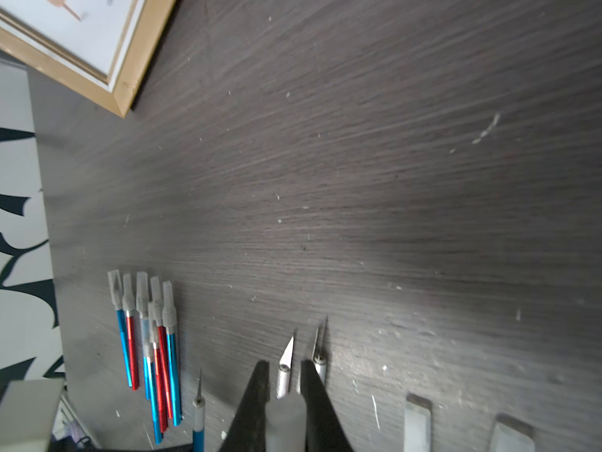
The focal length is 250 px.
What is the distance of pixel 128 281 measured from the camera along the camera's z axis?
30.1 centimetres

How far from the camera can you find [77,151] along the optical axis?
1.280ft

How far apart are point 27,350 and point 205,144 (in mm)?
697

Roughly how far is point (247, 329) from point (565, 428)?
170 mm

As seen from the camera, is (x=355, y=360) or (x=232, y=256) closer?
(x=355, y=360)

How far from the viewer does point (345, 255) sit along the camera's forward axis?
0.460ft

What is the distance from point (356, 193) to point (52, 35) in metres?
0.278

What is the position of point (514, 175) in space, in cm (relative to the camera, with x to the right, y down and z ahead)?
(8.0, -1.7, 9.8)

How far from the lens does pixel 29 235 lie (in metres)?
0.538

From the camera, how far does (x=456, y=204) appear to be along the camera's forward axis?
109 mm

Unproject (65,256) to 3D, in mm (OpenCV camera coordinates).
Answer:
(-464, 56, 476)

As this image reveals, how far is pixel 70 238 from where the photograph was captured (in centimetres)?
44.9

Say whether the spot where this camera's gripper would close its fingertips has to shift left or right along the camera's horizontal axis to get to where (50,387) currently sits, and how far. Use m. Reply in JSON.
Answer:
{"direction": "left", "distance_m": 0.118}

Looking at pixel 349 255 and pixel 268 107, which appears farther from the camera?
pixel 268 107

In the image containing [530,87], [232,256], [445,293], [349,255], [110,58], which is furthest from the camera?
[110,58]

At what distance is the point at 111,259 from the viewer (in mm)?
340

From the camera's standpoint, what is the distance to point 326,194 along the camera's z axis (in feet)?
0.470

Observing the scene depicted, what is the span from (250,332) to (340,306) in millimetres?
84

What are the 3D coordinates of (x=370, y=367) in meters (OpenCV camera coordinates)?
(0.038, 0.072, 0.138)

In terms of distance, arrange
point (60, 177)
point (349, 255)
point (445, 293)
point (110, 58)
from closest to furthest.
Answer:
point (445, 293) < point (349, 255) < point (110, 58) < point (60, 177)

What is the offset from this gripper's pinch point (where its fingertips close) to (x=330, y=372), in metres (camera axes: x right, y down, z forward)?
(0.021, 0.031, 0.058)

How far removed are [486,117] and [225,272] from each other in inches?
7.25

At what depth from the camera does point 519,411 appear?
103mm

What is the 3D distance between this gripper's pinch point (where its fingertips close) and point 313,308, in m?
0.063

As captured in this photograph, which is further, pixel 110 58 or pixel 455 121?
pixel 110 58

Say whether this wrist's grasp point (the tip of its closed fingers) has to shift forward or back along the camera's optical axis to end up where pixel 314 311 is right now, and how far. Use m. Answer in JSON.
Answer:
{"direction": "forward", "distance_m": 0.061}

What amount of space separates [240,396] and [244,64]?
0.775ft
